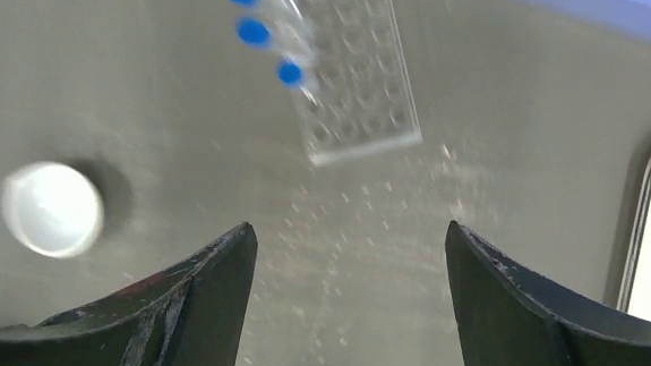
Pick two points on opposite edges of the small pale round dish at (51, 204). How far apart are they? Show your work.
Physical span: about 6.7 cm
Edge pixels: (53, 162), (53, 256)
Span in the image = 256 - 162 = 94 px
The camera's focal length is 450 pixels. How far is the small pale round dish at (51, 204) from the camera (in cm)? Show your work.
Depth = focal length * physical span / span in the image = 450 * 6.7 / 94 = 32.1 cm
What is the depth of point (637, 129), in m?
0.326
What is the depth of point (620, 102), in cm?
32.4
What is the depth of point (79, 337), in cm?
5.9
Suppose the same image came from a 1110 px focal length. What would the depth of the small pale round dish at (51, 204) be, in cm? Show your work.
Depth = focal length * physical span / span in the image = 1110 * 6.7 / 94 = 79.1 cm
